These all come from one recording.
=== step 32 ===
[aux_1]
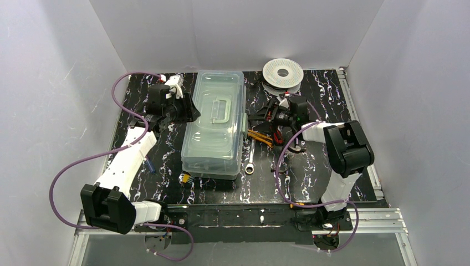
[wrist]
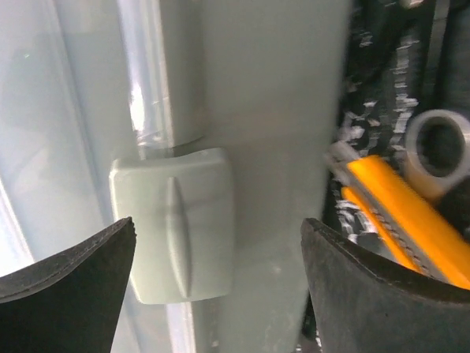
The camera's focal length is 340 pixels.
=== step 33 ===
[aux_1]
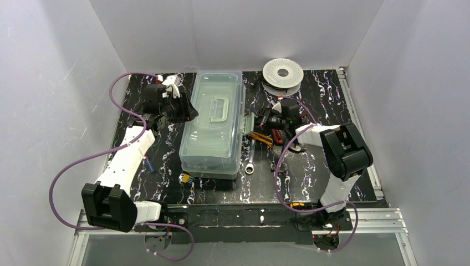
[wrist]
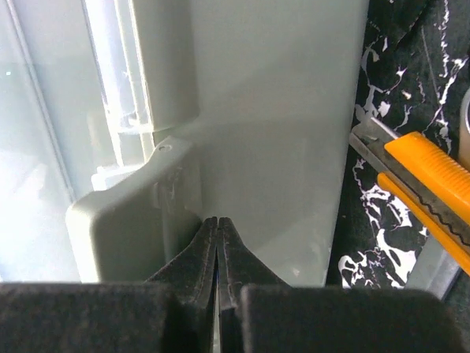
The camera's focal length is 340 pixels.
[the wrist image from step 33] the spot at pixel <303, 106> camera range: 0.161 m
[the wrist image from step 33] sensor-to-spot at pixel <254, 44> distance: 0.136 m
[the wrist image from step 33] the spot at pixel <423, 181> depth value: 0.133 m
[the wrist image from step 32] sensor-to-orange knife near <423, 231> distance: 0.149 m
